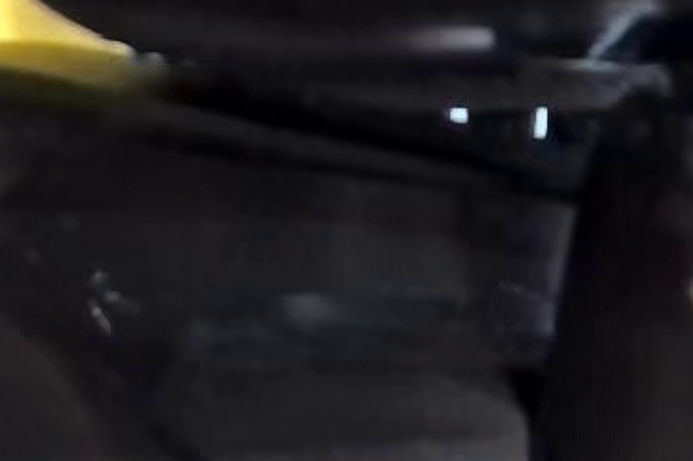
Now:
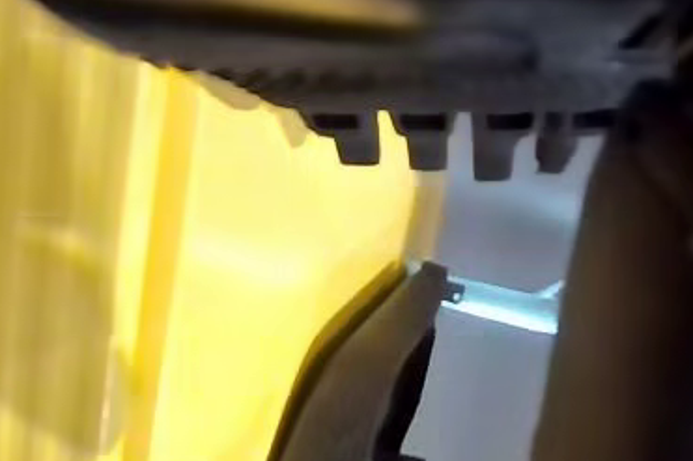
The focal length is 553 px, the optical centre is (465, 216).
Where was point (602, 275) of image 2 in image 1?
on the gripper
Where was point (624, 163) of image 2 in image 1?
on the gripper
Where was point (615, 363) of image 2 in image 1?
on the gripper
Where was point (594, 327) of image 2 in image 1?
on the gripper
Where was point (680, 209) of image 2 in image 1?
on the gripper
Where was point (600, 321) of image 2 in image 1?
on the gripper
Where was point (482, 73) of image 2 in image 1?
on the gripper
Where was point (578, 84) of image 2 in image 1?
on the gripper
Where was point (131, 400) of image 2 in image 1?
out of view
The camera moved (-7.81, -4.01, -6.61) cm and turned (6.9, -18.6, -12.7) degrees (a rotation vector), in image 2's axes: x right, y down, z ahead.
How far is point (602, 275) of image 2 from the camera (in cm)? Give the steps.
In image 1: it moves with the camera, so can't triangulate
Depth ≈ 6.5 cm
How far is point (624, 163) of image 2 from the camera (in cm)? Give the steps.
In image 1: it moves with the camera, so can't triangulate
Depth ≈ 6.2 cm
